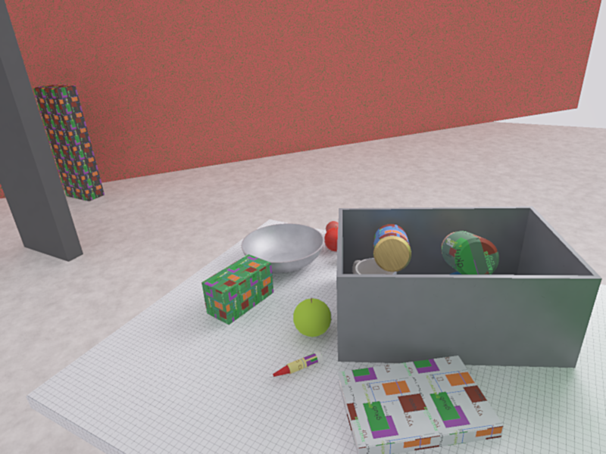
Input: How far from the camera would you say the bowl seen at column 284, row 245 is (cm)?
Output: 109cm.
Input: How far from the camera would you say the book seen at column 416, row 406 is (cm)?
Output: 62cm.
Input: Where along the depth axis is the can seen at column 392, row 248, counting from the camera (cm)?
Output: 77cm.
Input: From the viewpoint of this shot, is the spot at column 482, row 422 under 100cm away? True or false?
Output: True.
